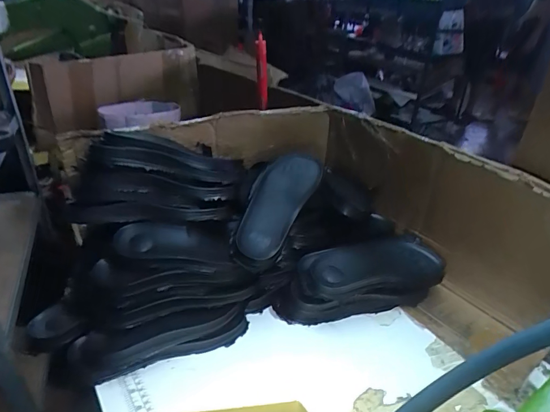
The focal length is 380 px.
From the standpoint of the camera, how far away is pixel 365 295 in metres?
0.583

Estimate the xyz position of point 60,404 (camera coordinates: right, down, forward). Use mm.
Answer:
(-602, 557, 1081)

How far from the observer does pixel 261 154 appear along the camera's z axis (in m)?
0.789

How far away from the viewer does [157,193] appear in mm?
585

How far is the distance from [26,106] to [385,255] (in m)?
1.216

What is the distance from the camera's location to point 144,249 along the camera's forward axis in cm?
54.3

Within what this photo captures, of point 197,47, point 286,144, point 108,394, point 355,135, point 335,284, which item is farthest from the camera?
point 197,47

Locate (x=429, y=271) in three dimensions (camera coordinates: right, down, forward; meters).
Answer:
(0.253, 0.108, 0.631)

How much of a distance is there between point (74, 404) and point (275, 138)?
3.102 ft

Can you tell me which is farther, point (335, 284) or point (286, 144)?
point (286, 144)

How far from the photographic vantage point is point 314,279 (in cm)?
56.4

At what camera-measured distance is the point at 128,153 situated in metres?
0.595

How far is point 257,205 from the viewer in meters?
0.624

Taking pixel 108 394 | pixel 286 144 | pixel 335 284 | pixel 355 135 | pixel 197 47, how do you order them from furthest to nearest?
pixel 197 47 → pixel 286 144 → pixel 355 135 → pixel 335 284 → pixel 108 394

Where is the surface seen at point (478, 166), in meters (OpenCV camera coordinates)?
(0.296, -0.057, 0.559)

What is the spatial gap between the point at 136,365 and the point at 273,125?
485 mm

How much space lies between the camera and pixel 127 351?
19.06 inches

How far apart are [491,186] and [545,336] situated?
1.555ft

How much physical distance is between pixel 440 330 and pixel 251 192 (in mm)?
371

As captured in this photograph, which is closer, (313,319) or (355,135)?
(313,319)

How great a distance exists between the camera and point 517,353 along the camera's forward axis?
0.142 meters

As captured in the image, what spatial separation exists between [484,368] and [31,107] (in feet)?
4.606
